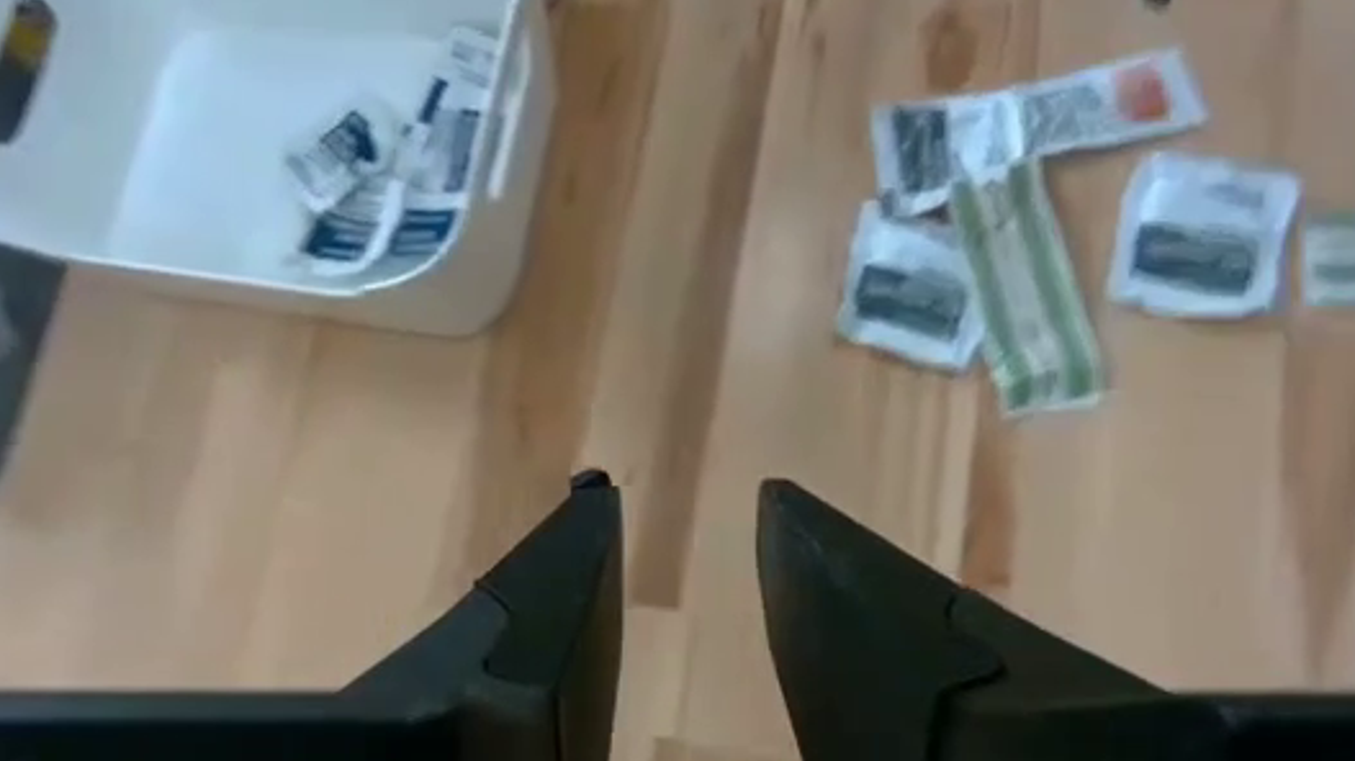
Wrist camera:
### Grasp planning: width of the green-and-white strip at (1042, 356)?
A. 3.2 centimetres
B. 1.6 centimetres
A

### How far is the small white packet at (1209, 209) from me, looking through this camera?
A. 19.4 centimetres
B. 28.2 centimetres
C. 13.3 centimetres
B

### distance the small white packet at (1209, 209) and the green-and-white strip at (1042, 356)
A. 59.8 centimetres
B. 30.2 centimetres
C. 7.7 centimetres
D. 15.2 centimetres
C

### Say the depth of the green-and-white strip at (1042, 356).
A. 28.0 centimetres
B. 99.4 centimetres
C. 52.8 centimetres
A

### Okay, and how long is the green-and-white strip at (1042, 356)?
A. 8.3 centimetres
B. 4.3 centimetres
A

